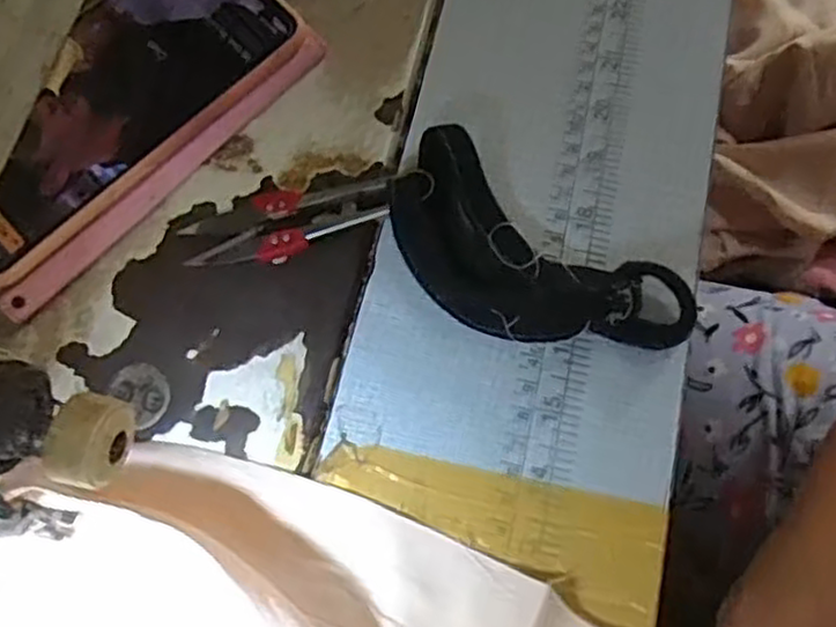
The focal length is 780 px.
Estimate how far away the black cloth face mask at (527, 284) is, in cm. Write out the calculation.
Opposite edges: (417, 153), (689, 338)
True size ≈ 12.4 cm
Size in the image = √((689 − 417)² + (338 − 153)²) = 329 px
Distance = focal length × true size ÷ size in the image = 780 × 12.4 ÷ 329 = 29.4 cm
